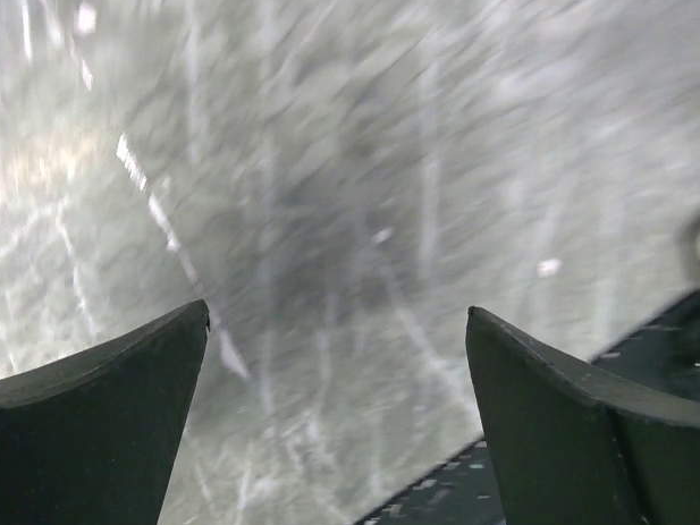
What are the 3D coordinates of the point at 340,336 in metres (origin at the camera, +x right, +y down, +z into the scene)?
(-0.004, 0.035, 0.212)

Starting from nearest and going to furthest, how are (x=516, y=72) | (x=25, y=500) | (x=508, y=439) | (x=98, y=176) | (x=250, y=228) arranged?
1. (x=25, y=500)
2. (x=508, y=439)
3. (x=98, y=176)
4. (x=250, y=228)
5. (x=516, y=72)

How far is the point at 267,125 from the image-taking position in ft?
0.609

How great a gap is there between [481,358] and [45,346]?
0.160 metres

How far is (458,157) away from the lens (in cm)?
22.0

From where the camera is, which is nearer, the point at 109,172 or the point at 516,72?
the point at 109,172

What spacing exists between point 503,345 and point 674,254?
0.817 ft

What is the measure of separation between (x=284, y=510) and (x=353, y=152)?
0.576 ft

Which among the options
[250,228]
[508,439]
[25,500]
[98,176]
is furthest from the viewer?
[250,228]

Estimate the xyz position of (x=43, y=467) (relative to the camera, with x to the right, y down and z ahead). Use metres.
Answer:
(-0.049, 0.033, 0.071)

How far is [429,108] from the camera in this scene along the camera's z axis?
0.210 m

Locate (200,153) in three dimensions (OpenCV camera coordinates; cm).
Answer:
(-6.0, -4.4, 17.8)

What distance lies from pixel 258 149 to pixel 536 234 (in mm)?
157

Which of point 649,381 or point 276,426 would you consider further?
point 649,381

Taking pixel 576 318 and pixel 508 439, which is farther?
pixel 576 318

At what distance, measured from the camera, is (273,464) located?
21.1cm

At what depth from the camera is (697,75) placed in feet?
0.888

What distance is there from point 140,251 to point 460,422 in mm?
186

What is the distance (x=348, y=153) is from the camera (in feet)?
0.656

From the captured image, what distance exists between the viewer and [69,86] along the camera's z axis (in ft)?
0.522

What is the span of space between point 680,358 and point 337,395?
0.801 ft

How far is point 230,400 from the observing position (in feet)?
0.651

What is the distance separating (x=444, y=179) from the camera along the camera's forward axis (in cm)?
21.9
